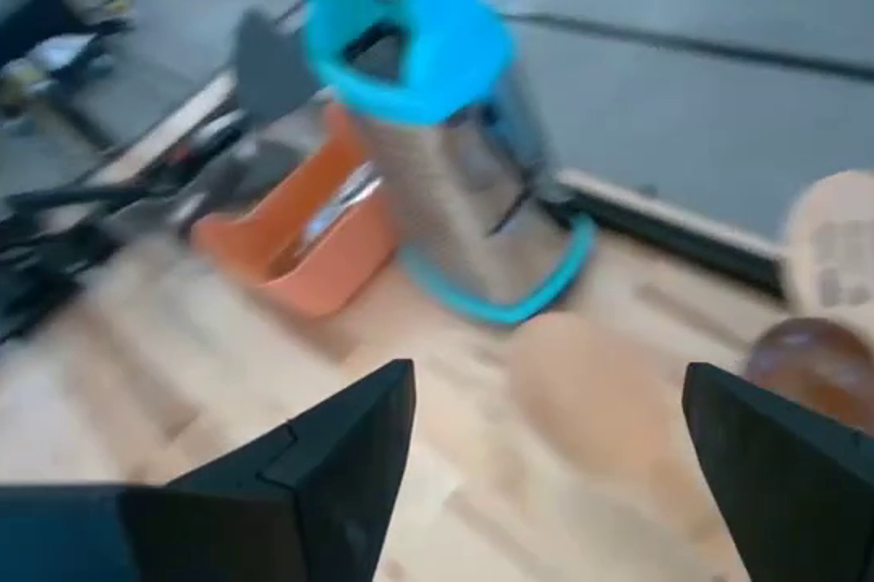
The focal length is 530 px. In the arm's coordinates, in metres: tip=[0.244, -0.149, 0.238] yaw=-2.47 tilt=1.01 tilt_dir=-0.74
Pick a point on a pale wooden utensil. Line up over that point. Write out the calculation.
Pale wooden utensil: at (863, 269)
Where the gripper would land: (625, 571)
Offset right in the image ≈ 0.139 m
Offset up in the image ≈ 0.113 m
Image right, in the arm's axes = (cos(yaw), sin(yaw)) = (cos(-2.47), sin(-2.47)) = (-0.783, -0.622)
Image up, in the arm's axes = (-sin(yaw), cos(yaw)) = (0.622, -0.783)
Move = offset right × image right + offset up × image up = 0.139 × (-0.783, -0.622) + 0.113 × (0.622, -0.783) = (-0.039, -0.175) m
Target = tip + move = (0.244, -0.149) + (-0.039, -0.175) = (0.205, -0.324) m
Length of the move = √((-0.039)² + (-0.175)²) = 0.179 m
Lined up before moving (within 0.02 m)? 0.179 ≥ 0.02, so no
